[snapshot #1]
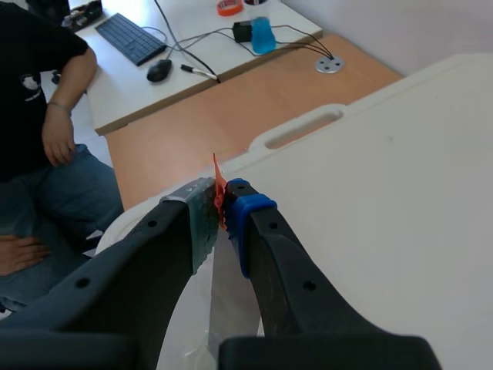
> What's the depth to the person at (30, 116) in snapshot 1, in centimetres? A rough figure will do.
Approximately 81 centimetres.
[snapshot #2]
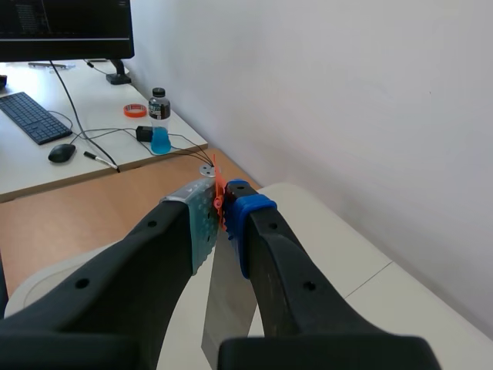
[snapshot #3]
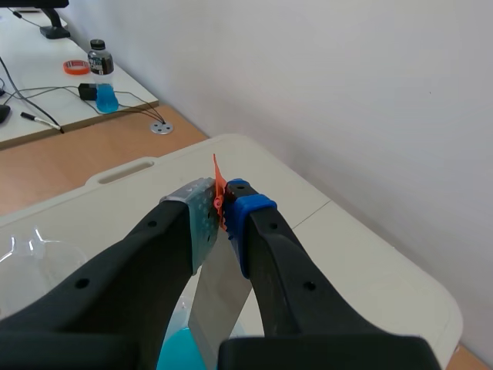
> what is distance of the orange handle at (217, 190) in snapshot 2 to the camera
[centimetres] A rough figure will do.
Approximately 13 centimetres.
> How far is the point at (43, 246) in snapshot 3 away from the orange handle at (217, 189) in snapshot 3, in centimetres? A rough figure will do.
Approximately 40 centimetres.
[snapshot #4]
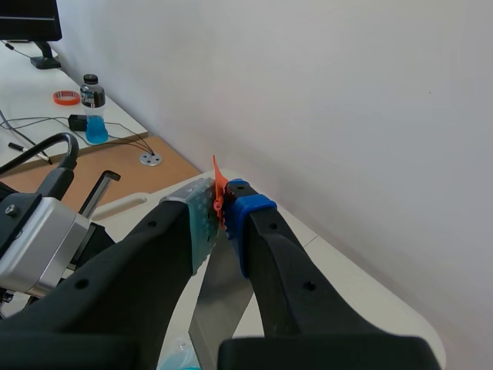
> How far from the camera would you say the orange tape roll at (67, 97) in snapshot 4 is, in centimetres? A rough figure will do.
Approximately 116 centimetres.
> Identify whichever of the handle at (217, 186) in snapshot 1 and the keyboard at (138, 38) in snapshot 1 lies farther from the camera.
The keyboard.
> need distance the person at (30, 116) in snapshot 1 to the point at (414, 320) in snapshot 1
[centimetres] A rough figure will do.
Approximately 98 centimetres.
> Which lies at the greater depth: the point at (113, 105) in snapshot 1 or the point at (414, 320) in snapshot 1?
The point at (113, 105) in snapshot 1.
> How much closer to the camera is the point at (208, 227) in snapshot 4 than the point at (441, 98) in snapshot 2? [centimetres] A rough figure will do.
40 centimetres.
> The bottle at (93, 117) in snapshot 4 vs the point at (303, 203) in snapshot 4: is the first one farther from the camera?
Yes.
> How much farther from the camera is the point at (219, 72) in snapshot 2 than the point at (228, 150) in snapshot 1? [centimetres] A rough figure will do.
33 centimetres.
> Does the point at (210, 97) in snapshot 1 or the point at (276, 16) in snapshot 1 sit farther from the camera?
The point at (276, 16) in snapshot 1.
